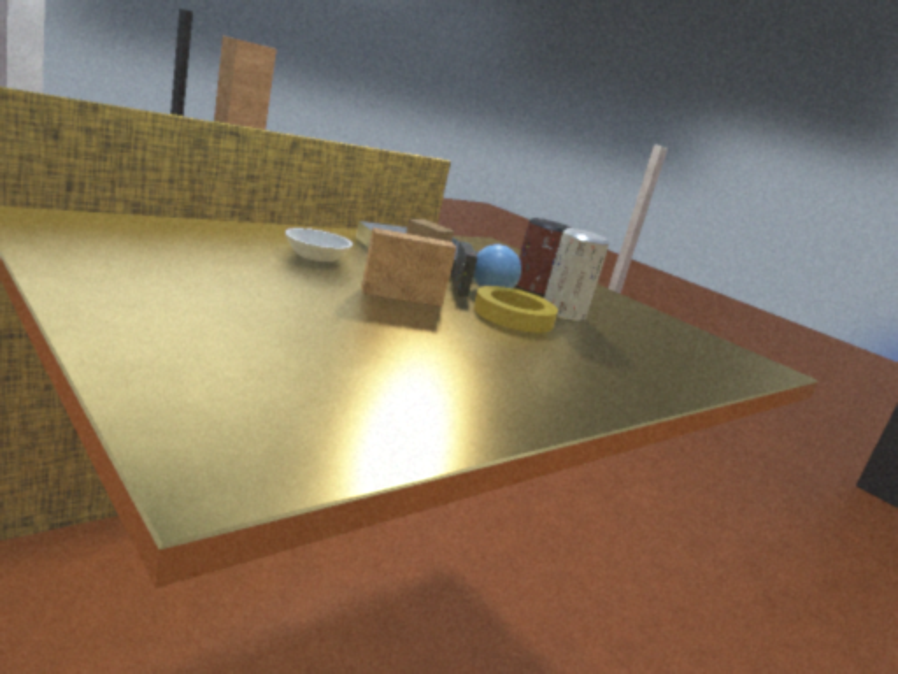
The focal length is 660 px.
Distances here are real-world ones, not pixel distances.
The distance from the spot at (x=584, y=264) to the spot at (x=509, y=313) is 14.7 centimetres.
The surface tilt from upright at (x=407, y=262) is 0°.
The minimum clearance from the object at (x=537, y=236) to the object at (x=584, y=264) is 4.7 centimetres.
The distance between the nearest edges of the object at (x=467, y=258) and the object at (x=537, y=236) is 9.4 centimetres.
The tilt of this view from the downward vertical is 71°.
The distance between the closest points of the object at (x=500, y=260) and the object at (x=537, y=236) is 3.9 centimetres.
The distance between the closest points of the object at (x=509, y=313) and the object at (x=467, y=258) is 2.2 centimetres.
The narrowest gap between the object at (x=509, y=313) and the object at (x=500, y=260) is 1.1 centimetres.
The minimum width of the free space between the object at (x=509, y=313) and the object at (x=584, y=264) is 1.6 centimetres.
